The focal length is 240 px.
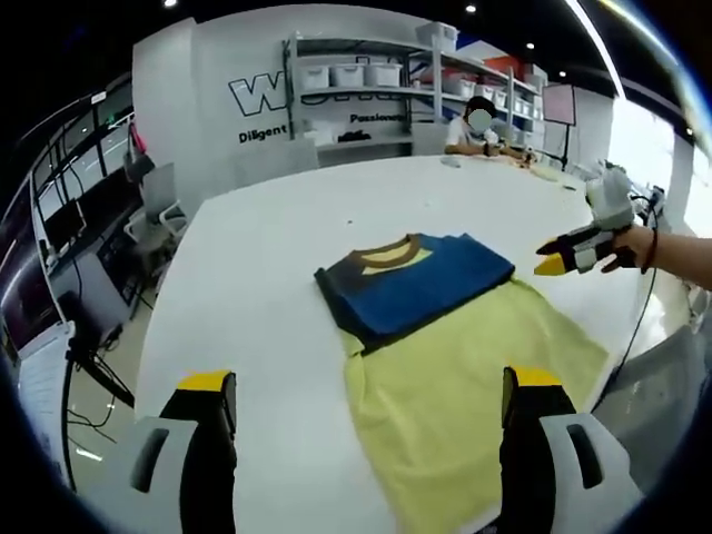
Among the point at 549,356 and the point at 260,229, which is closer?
the point at 549,356

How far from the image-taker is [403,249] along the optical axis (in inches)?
17.51

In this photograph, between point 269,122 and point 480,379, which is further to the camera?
point 269,122

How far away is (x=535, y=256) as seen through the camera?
0.41 m

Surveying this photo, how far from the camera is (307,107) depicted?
7.007 feet

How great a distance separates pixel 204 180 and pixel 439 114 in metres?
2.67

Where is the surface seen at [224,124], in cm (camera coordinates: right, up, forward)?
(-144.0, 149.3, 183.4)

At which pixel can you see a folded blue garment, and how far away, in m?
(417,284), 0.363 m

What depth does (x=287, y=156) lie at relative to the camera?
41.92 inches

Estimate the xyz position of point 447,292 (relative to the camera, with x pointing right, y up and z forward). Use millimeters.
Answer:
(133, -39, 345)

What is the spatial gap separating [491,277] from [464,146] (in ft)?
4.30

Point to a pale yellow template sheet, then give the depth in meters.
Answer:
[467, 401], 0.211 meters

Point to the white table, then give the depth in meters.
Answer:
[267,256], 0.458 meters

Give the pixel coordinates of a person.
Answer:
(476, 128)

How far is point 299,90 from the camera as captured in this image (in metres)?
1.52

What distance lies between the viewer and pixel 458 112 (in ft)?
9.01

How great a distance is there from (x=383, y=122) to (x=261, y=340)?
302.2 centimetres

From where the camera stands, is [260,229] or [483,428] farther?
[260,229]

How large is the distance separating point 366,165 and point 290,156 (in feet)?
1.31

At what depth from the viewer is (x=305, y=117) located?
218.9 cm

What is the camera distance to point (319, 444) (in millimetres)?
186
